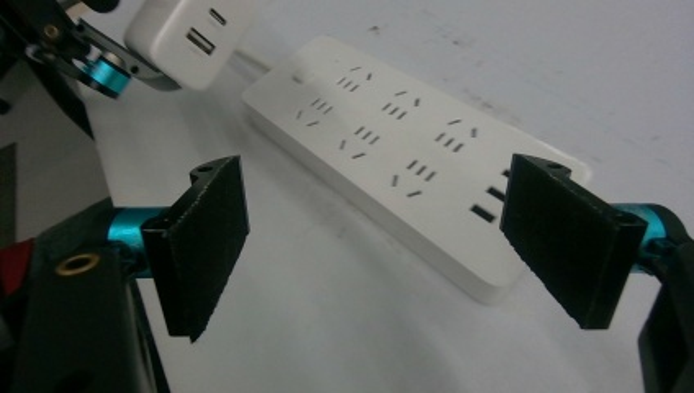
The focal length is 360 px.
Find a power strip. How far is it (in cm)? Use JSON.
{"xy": [408, 151], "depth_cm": 20.3}
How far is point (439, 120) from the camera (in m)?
0.212
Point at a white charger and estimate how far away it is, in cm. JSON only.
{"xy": [182, 22], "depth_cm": 17.2}
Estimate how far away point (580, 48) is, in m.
0.264
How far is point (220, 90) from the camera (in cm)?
30.9
